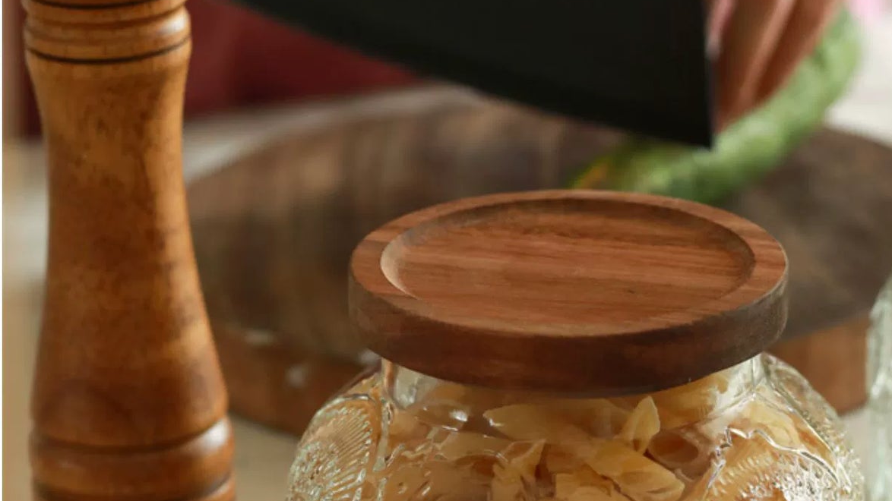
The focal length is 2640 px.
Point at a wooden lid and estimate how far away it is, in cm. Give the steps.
Position in the image: (569, 293)
Opposite edges: (349, 293), (784, 293)
Apparent size = 784 − 349 = 435 px
Physical size ≈ 10.4 cm
Distance = focal length × physical size / apparent size = 2640 × 10.4 / 435 = 63.1 cm
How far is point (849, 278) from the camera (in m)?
0.894
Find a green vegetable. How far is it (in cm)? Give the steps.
Position in the image: (740, 136)
Opposite edges: (574, 186), (858, 62)
Apparent size = √((858 − 574)² + (186 − 62)²) = 310 px
Physical size ≈ 11.5 cm
Distance = focal length × physical size / apparent size = 2640 × 11.5 / 310 = 97.9 cm
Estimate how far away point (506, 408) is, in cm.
61.9
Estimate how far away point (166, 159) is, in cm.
70.4
